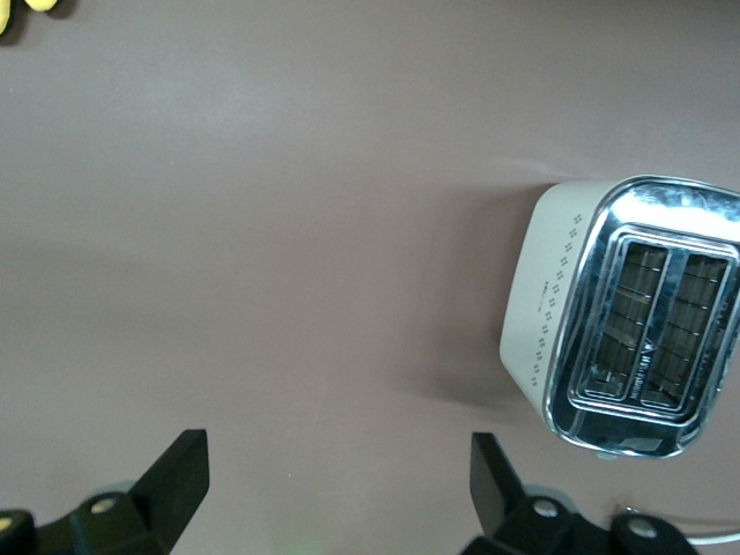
[request] What distance separates the toaster from the camera?
A: 67 in
B: 140 in
C: 33 in
D: 16 in
[reply] D
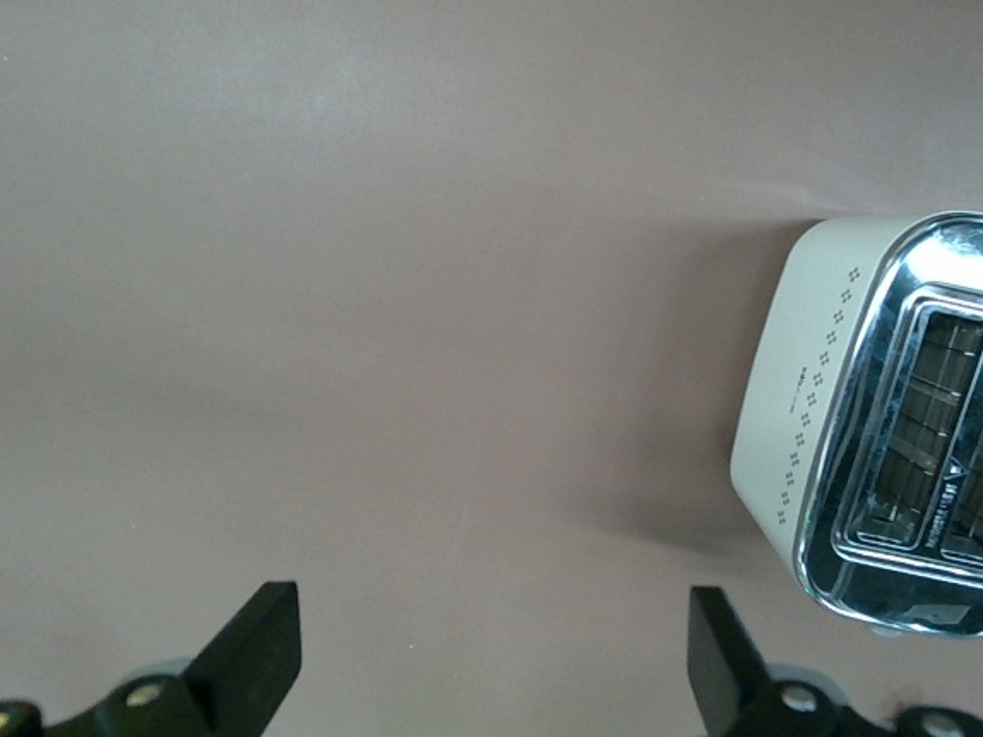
[request] What distance separates the toaster from the camera?
A: 30 in
B: 59 in
C: 117 in
D: 15 in
[reply] D
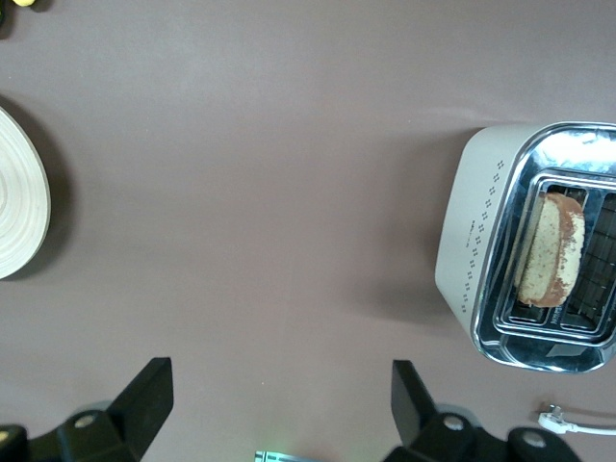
[request] What distance separates the bread at column 549, row 278 from the camera?
A: 13 in
B: 20 in
[reply] A
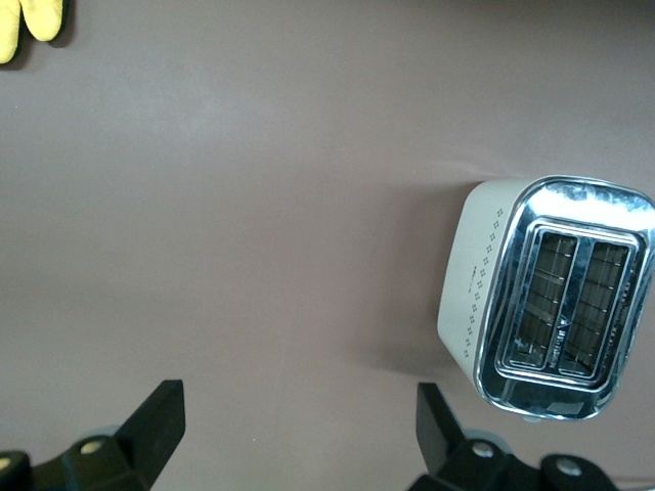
[request] What distance separates the toaster from the camera?
A: 16 in
B: 6 in
C: 10 in
[reply] A
